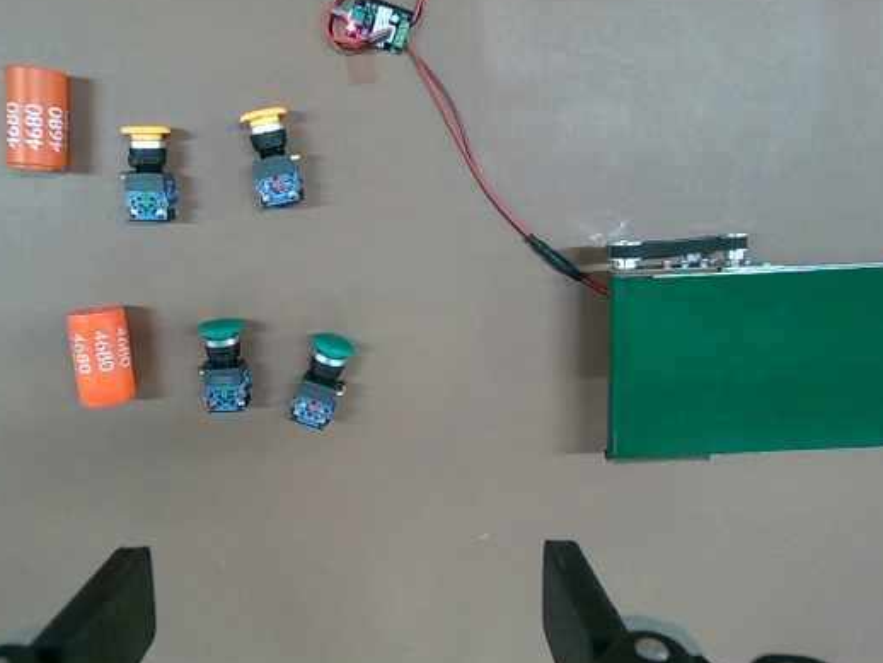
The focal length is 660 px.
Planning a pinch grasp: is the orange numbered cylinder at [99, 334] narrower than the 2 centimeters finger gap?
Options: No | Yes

No

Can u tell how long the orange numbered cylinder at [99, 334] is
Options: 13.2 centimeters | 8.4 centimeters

8.4 centimeters

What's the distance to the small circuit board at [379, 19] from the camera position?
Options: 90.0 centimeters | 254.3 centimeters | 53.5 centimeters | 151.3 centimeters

53.5 centimeters

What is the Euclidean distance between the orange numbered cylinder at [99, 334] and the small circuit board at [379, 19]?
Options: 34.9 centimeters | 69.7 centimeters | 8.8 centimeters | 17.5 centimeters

34.9 centimeters

